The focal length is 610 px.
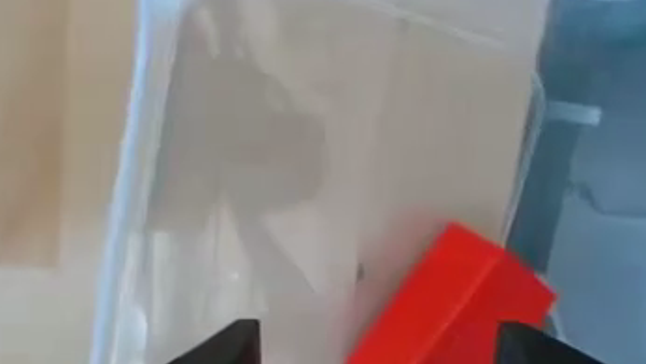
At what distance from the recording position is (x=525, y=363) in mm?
90

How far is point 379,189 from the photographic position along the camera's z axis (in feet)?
0.621

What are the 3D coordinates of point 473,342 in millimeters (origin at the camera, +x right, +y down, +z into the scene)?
(44, 47, 173)

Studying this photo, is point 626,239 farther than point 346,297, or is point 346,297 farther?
point 346,297

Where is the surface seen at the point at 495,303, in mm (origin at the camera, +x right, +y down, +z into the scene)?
(50, 35, 172)

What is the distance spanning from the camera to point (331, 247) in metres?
0.189

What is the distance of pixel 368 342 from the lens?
190mm

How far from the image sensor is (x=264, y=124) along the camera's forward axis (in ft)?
0.575

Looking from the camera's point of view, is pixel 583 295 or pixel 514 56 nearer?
pixel 583 295

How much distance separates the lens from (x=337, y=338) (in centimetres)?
19.5

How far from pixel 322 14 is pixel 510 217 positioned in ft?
0.302

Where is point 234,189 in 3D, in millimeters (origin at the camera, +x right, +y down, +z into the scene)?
(-26, 2, 176)

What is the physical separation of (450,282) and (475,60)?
2.71 inches

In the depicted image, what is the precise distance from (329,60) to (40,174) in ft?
0.278

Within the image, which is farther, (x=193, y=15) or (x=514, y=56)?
(x=514, y=56)

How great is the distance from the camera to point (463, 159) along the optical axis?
0.642 feet

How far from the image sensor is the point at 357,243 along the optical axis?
19.1 cm

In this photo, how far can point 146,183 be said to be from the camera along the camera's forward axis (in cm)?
16.9

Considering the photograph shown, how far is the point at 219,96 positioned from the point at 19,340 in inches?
3.50

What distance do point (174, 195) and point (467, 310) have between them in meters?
0.090

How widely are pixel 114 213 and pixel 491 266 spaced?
10.7cm
